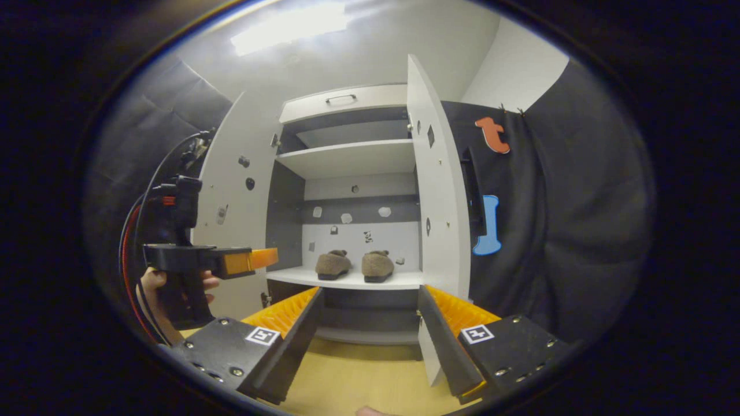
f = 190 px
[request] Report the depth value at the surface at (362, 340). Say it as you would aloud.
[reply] Thirty-nine centimetres.
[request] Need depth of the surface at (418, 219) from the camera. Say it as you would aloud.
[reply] Seventy-one centimetres.
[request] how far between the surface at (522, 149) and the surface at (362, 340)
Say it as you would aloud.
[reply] One hundred twenty-seven centimetres.
